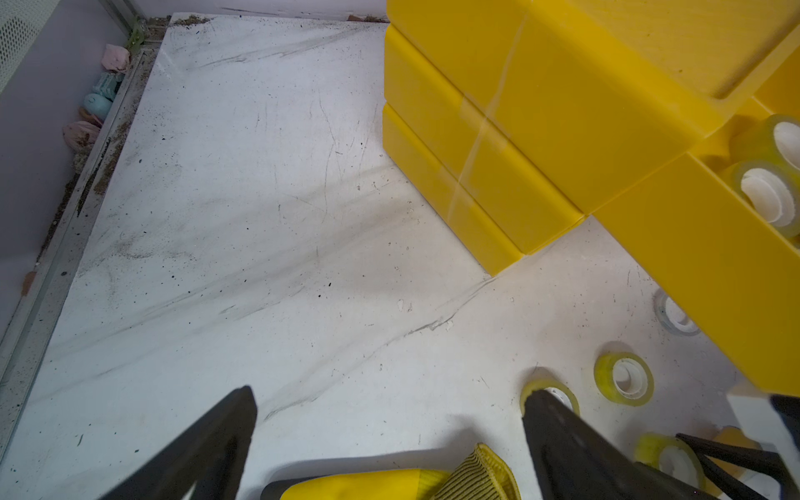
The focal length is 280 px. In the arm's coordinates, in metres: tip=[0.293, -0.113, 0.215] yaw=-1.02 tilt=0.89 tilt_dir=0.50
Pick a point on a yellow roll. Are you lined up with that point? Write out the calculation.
Yellow roll: at (623, 377)
Spot straight below the gripper: (380, 388)
Offset right in the picture ≈ 0.251 m
Offset up in the picture ≈ 0.009 m
Picture right, in the arm's axes = (cos(yaw), sin(yaw)) = (cos(-1.02), sin(-1.02)) = (0.523, -0.852)
Picture up, in the arm's axes = (-sin(yaw), cos(yaw)) = (0.852, 0.523)
Move = offset right · picture right + offset up · picture up = 0.251 · (0.523, -0.852) + 0.009 · (0.852, 0.523) = (0.139, -0.209) m
Target = tip + move = (0.293, -0.113) + (0.139, -0.209) = (0.432, -0.322) m
Length of the move = √(0.139² + (-0.209)²) = 0.251 m
Lined up (within 0.02 m)? 0.251 ≥ 0.02, so no
